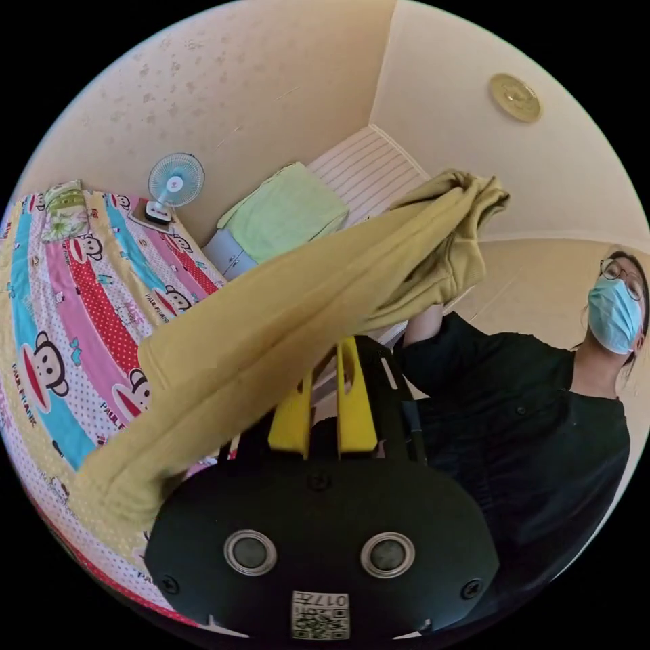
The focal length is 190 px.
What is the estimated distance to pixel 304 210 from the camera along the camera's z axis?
62.95 inches

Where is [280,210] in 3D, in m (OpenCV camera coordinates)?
(-0.458, -1.144, 1.561)

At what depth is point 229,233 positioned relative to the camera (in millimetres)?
1540

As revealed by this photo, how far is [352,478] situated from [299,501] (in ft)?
0.06

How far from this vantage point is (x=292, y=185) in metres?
1.51

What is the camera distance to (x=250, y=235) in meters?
1.58

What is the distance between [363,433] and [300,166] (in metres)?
2.20

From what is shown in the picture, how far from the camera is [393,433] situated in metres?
0.06

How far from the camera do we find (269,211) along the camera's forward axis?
1546mm

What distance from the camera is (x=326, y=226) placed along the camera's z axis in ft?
5.50

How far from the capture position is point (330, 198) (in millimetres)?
1609

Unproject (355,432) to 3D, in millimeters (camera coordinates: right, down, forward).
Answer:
(10, 38, 65)

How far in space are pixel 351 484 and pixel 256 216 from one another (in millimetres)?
1995

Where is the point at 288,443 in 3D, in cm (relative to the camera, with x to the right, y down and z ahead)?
(-1.5, 4.1, 6.1)

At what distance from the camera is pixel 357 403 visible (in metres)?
0.08

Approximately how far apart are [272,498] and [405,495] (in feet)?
0.12

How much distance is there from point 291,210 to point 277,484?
6.472 feet

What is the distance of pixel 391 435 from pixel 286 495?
1.67 inches
